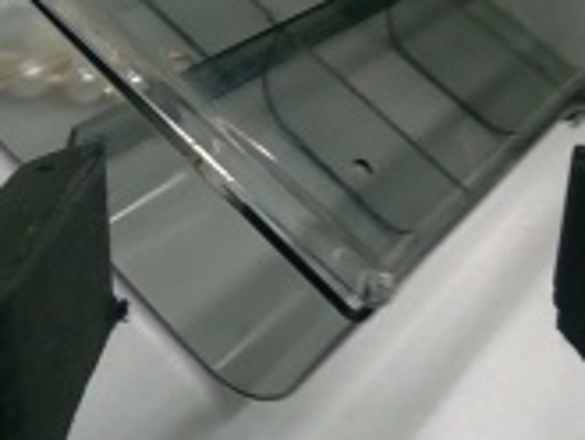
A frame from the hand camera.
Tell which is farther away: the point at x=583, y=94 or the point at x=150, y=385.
the point at x=583, y=94
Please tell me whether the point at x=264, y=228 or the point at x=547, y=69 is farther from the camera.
the point at x=547, y=69
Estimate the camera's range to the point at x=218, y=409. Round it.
6 in
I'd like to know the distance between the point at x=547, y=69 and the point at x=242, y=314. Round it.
6 in
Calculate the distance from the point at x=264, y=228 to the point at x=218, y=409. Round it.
2 in
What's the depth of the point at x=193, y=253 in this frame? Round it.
5 in
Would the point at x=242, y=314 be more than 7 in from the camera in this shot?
nope
